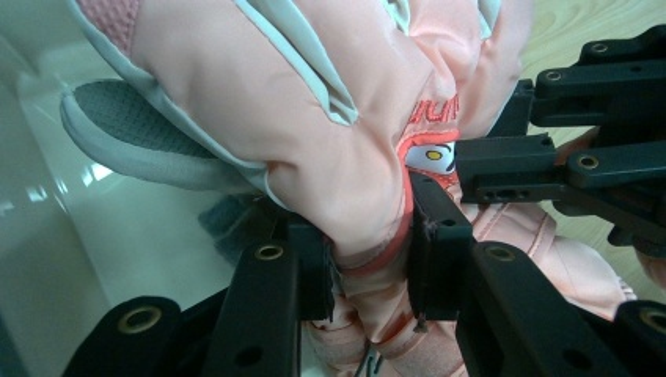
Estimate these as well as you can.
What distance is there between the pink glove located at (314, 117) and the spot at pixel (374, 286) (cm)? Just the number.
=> 4.9
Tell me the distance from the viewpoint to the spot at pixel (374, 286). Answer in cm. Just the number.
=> 9.3
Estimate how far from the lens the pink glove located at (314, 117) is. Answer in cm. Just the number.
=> 7.4
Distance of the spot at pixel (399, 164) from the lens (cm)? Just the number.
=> 8.3
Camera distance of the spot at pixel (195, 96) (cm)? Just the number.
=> 7.1
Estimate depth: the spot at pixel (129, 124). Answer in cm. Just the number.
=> 8.7
